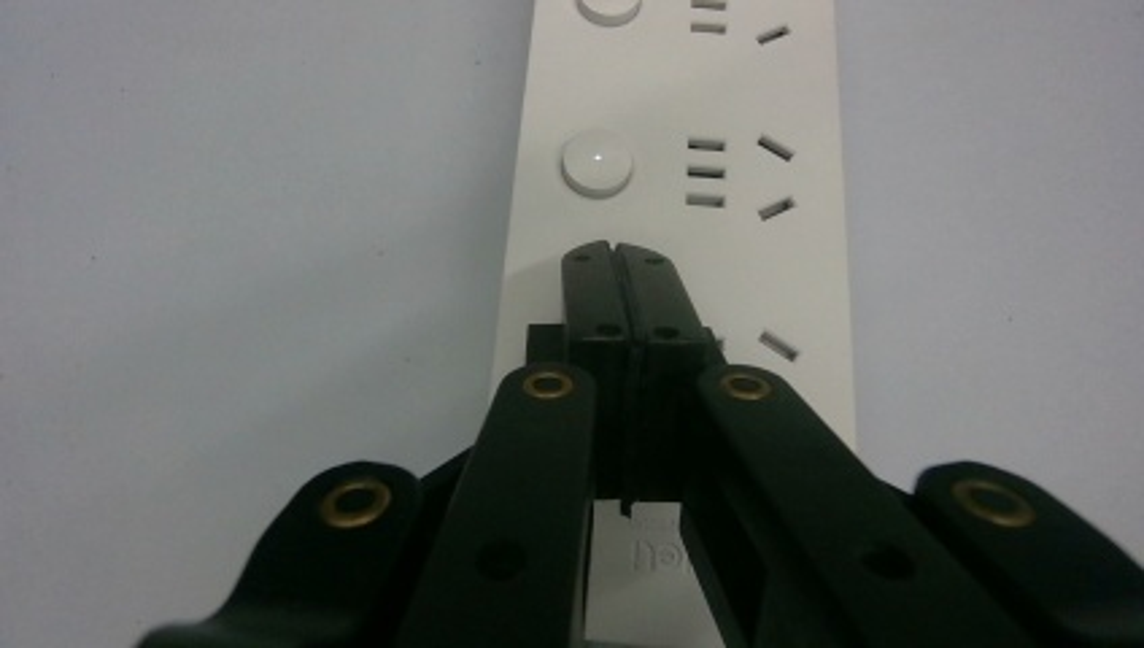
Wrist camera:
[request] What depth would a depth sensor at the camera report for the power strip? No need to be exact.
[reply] 5in
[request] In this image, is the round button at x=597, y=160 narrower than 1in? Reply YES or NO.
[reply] YES
